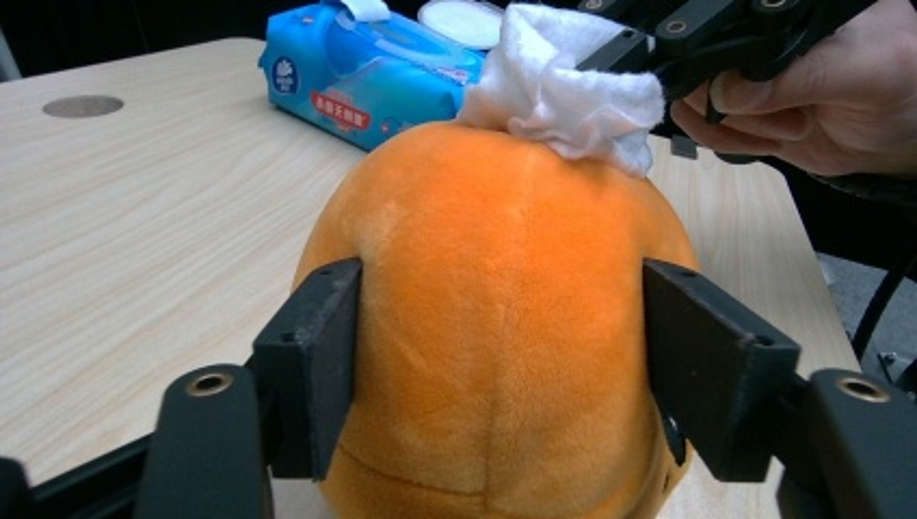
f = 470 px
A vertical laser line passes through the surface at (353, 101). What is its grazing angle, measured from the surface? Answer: 6°
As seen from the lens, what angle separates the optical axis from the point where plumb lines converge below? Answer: 53°
